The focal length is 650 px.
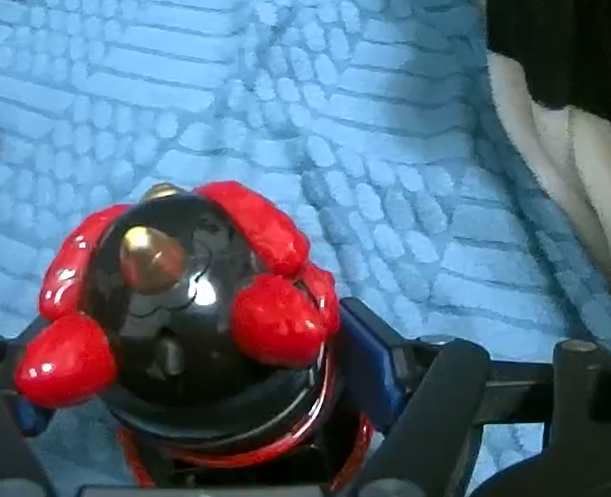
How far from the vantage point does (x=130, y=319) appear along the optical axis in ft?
0.353

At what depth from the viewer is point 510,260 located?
0.590ft

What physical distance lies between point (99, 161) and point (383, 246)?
0.340ft

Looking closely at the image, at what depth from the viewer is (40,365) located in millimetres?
95

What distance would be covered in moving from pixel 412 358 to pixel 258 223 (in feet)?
0.129

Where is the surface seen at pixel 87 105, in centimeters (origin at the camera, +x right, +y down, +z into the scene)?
(-8.1, -5.4, 23.0)

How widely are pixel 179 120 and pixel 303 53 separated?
0.049 m

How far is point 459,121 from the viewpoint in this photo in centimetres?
20.0

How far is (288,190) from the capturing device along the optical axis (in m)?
0.201

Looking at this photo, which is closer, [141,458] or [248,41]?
[141,458]

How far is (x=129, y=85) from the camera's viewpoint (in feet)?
0.762

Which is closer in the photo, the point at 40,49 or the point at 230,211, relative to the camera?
the point at 230,211

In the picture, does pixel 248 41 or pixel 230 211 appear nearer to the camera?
pixel 230 211

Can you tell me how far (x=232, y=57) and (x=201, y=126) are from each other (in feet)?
0.108

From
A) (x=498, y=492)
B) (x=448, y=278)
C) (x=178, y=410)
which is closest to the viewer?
(x=498, y=492)

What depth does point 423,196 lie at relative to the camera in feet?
0.625

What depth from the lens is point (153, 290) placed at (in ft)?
0.357

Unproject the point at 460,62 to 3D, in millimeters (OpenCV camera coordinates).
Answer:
(53, -61, 208)

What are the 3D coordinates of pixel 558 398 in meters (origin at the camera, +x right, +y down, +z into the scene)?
(0.035, 0.021, 0.083)

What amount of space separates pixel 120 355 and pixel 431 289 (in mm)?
99

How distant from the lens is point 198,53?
0.232 metres

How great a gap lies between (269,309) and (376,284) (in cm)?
7.7

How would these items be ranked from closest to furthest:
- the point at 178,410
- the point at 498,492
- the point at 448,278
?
the point at 498,492 < the point at 178,410 < the point at 448,278
